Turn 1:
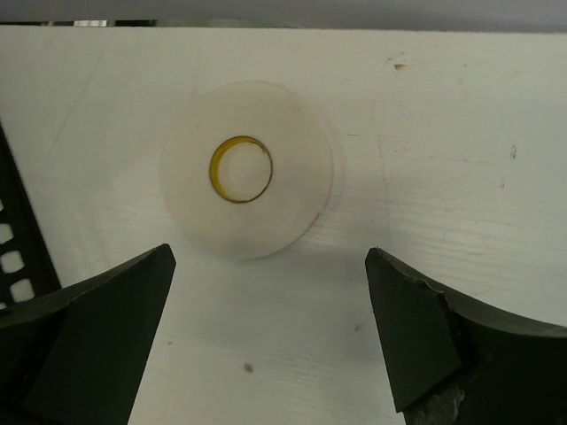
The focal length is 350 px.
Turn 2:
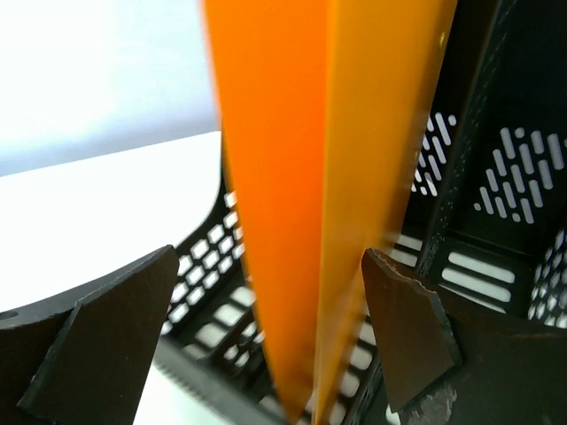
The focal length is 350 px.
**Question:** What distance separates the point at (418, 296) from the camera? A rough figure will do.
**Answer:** ~0.09 metres

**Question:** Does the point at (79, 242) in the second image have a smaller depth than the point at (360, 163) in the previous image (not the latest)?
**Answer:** No

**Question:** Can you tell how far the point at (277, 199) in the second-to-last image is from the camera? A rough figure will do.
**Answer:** ~0.22 metres

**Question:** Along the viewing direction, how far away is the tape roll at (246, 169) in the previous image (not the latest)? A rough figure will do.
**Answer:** ~0.22 metres

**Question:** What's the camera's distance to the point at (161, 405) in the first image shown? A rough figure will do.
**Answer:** ~0.23 metres

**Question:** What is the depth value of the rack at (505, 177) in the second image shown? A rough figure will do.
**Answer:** ~0.29 metres

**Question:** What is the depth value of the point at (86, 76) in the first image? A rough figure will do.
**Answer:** ~0.25 metres

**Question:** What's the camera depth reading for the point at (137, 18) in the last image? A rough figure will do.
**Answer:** ~0.48 metres

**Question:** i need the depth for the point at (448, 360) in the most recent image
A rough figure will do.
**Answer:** ~0.07 metres

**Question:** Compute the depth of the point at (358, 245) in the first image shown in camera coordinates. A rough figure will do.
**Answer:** ~0.21 metres

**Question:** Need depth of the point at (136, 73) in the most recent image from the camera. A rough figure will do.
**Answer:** ~0.53 metres

